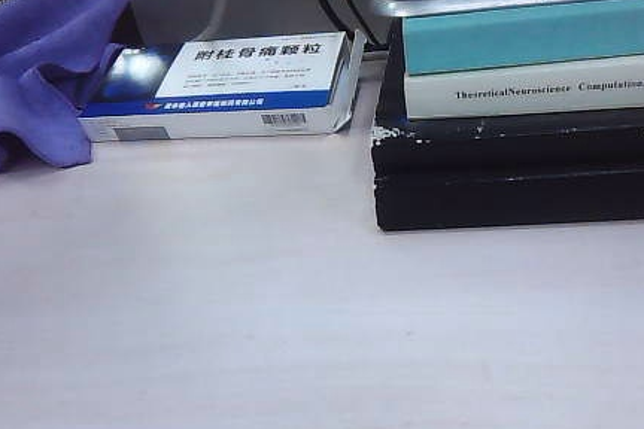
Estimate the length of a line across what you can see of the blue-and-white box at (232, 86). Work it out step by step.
Physical size ~ 19.2 cm
Edge pixels: (99, 91), (357, 82)
Size in pixels = sqrt((357 - 99)**2 + (91 - 82)**2) = 258 px
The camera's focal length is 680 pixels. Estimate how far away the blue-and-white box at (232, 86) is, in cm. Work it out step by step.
Distance from the camera = focal length * physical size / size in pixels = 680 * 19.2 / 258 = 50.6 cm
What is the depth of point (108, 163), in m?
0.472
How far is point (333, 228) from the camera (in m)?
0.379
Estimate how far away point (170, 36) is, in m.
0.584
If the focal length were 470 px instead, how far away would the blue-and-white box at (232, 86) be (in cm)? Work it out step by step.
Distance from the camera = focal length * physical size / size in pixels = 470 * 19.2 / 258 = 35.0 cm
